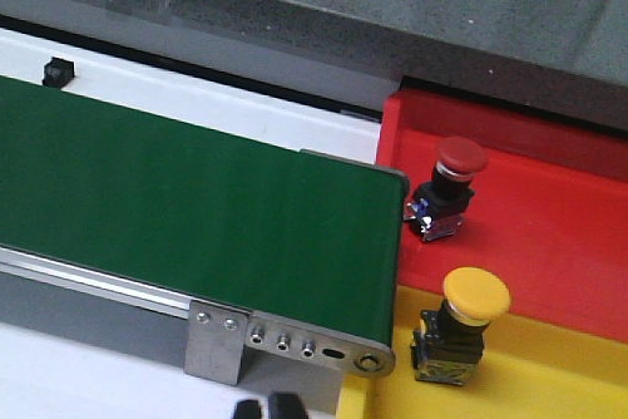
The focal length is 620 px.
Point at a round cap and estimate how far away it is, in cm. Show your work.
Pixel: (478, 296)
Edges: (444, 294), (509, 294)
Size in pixels = 509 - 444 = 65 px
True size ≈ 3.6 cm
Depth = focal length * true size / size in pixels = 620 * 3.6 / 65 = 34.3 cm
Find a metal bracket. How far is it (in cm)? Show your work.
Pixel: (216, 328)
Edges: (188, 338), (244, 347)
Size in pixels = sqrt((244 - 188)^2 + (347 - 338)^2) = 57 px
True size ≈ 3.2 cm
Depth = focal length * true size / size in pixels = 620 * 3.2 / 57 = 34.8 cm
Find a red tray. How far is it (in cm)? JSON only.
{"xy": [567, 215], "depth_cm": 53.5}
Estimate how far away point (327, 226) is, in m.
0.38
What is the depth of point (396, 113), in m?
0.56
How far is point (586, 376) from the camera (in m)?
0.41
